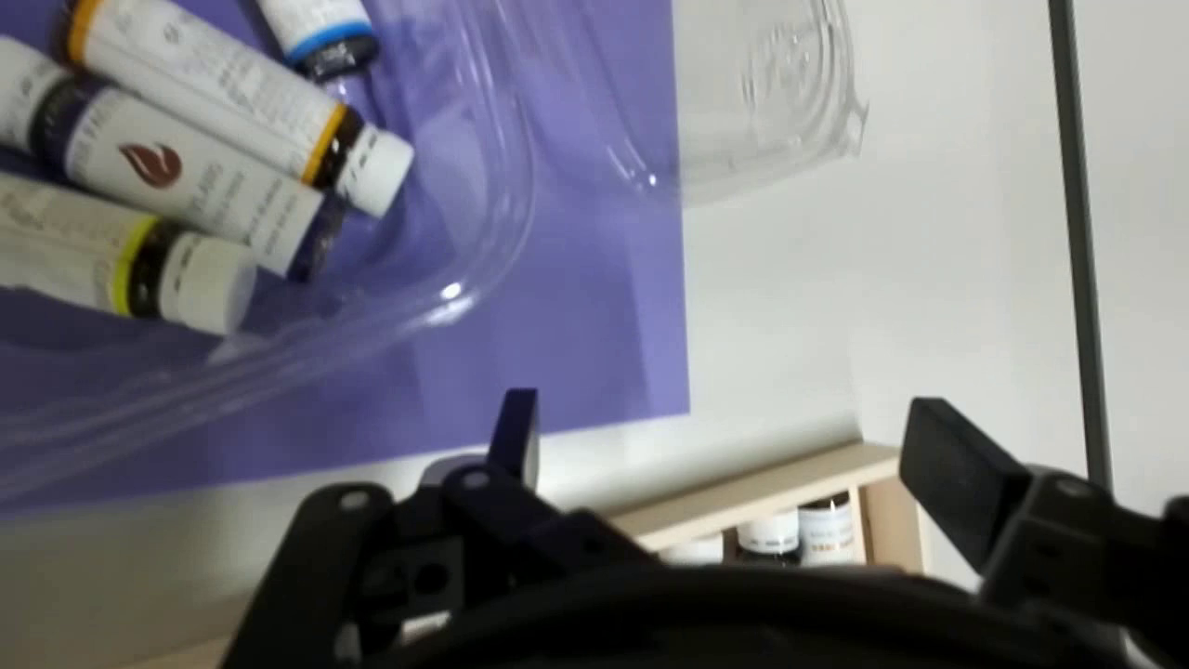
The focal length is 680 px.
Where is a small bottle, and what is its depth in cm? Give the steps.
Pixel: (323, 31)
Opposite edges: (278, 40), (377, 40)
Size in pixels = 377 - 278 = 99 px
Physical size ≈ 2.4 cm
Distance from the camera = focal length · physical size / size in pixels = 680 · 2.4 / 99 = 16.5 cm
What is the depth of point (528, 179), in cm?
22.1
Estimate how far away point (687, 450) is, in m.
0.247
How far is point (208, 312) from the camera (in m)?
0.152
